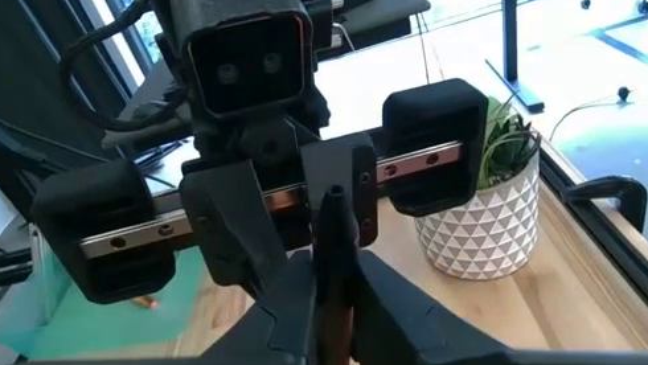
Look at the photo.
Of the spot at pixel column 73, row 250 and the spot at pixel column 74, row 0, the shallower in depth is the spot at pixel column 73, row 250.
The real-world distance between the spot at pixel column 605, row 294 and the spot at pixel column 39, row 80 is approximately 3.36 m.
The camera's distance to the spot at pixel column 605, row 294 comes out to 0.44 m.
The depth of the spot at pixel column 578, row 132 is 2.21 m.
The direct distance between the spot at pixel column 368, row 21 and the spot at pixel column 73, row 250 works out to 0.88 m.
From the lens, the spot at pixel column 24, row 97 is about 2.77 m away.
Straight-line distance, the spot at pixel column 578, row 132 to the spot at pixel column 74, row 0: 3.29 m.
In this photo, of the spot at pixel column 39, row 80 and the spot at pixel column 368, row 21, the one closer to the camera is the spot at pixel column 368, row 21.
